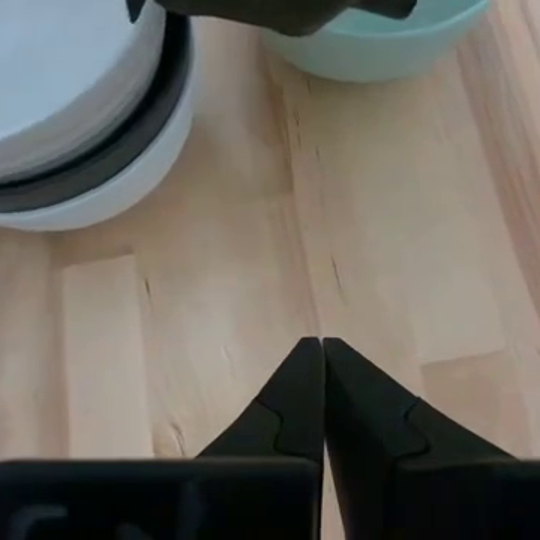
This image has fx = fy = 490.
To touch the mint green bowl at (x=366, y=50), the robot must shift its gripper three centimetres right, seven centimetres up and fifteen centimetres forward.
